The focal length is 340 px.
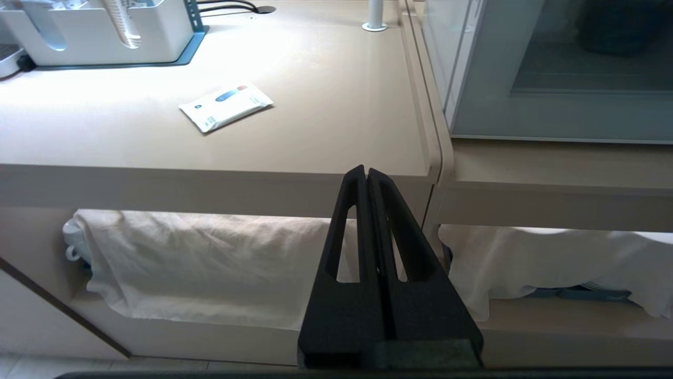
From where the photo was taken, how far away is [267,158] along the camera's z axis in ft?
1.553

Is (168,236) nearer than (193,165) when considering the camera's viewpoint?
No

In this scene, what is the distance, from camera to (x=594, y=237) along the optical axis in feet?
2.313

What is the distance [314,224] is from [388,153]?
0.328m

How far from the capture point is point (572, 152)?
47.3 cm

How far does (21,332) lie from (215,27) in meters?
1.023

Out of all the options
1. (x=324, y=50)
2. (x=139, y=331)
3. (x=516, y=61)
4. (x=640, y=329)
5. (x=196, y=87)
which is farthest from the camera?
(x=139, y=331)

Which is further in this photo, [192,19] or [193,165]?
[192,19]

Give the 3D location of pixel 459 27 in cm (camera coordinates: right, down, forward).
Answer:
(15.7, -21.3, 43.4)

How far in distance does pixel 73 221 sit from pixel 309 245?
1.878 feet

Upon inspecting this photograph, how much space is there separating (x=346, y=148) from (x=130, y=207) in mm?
352

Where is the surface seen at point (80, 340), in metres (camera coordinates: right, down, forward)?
(-0.745, 0.425, 0.998)

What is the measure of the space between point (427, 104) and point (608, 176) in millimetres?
256

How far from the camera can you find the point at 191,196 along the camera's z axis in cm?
50.1

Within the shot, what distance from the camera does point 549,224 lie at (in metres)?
0.503

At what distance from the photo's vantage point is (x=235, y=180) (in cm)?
47.0

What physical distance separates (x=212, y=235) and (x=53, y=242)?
37.9 cm

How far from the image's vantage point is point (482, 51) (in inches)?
15.44

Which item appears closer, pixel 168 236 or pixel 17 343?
pixel 168 236

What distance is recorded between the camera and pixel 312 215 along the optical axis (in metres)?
0.518

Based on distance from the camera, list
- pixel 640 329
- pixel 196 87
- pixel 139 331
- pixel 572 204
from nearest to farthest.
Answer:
1. pixel 572 204
2. pixel 196 87
3. pixel 640 329
4. pixel 139 331

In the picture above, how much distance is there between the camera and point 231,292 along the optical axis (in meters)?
0.844

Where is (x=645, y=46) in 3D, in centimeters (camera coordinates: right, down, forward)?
(47.7, -22.8, 52.4)
